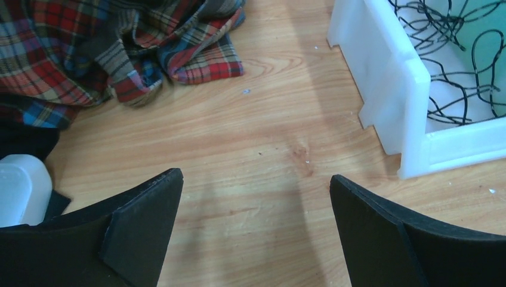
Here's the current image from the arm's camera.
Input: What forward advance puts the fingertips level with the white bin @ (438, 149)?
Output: 2.0 cm
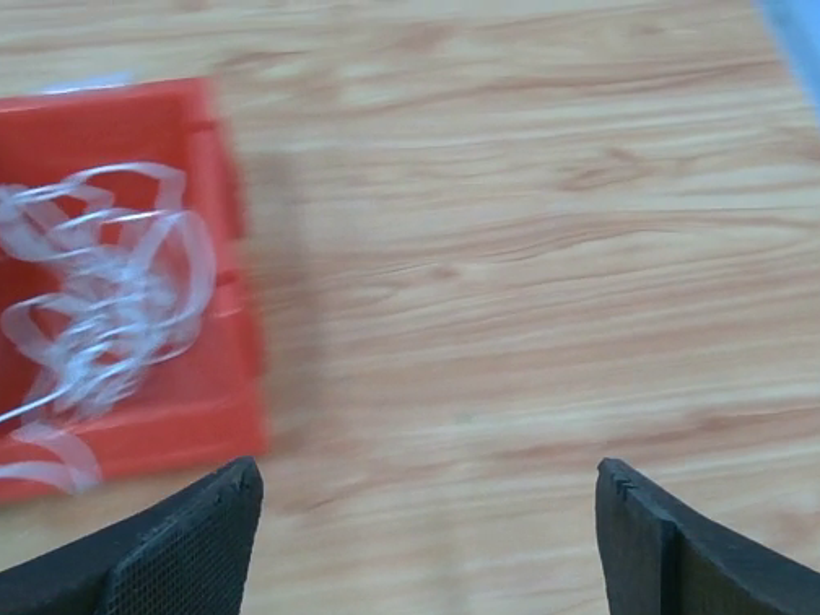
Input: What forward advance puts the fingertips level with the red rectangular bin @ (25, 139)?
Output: 22.3 cm
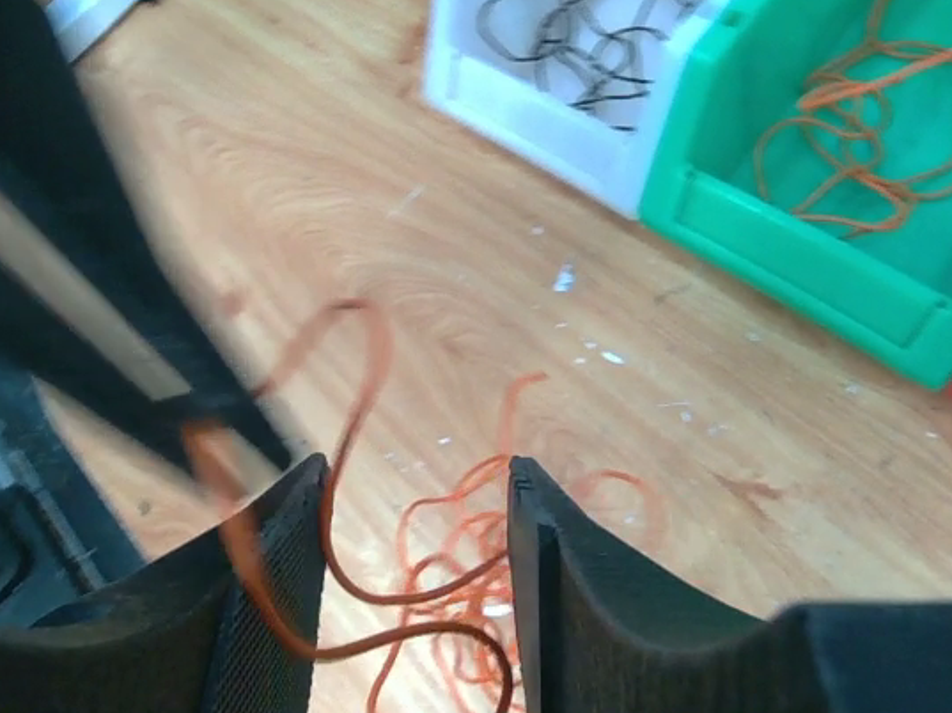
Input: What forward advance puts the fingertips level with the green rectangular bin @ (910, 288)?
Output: 9.4 cm
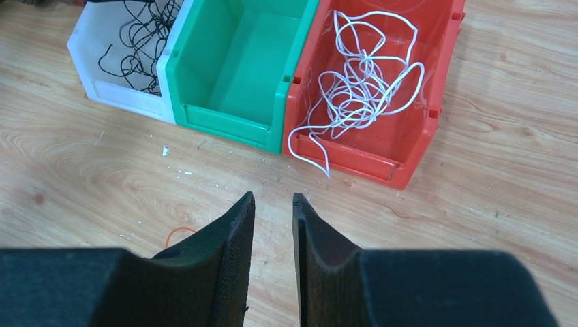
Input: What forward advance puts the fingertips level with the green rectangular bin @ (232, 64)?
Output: 23.4 cm
